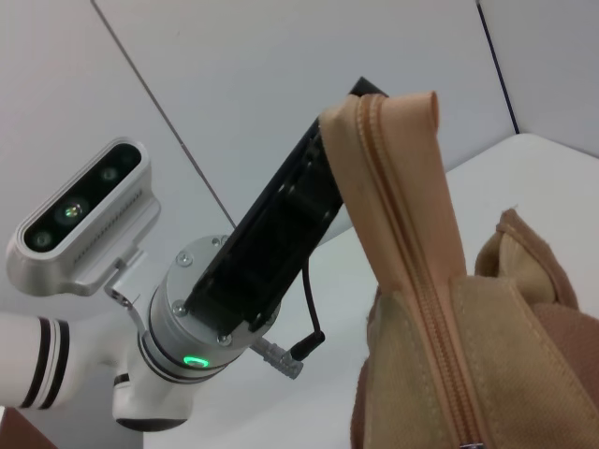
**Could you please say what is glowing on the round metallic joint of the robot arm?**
A green light

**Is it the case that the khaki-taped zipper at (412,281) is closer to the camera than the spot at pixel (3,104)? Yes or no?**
yes

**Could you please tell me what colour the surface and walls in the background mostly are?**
Mostly white

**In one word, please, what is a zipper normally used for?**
Fastening

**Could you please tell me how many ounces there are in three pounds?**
There are 48 ounces in three pounds.

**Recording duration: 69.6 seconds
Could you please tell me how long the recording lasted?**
69.6 seconds

